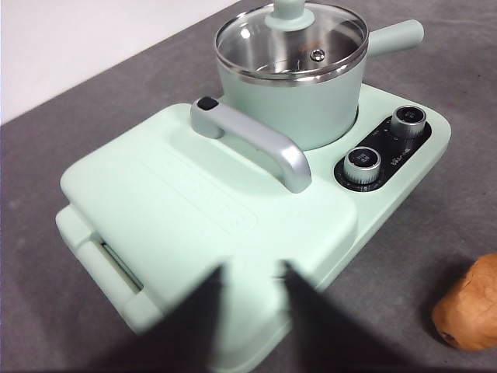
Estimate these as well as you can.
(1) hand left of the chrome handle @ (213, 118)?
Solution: No
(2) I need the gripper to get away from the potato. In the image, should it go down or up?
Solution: up
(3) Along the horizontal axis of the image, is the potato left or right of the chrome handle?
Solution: right
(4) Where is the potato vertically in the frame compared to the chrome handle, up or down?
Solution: down
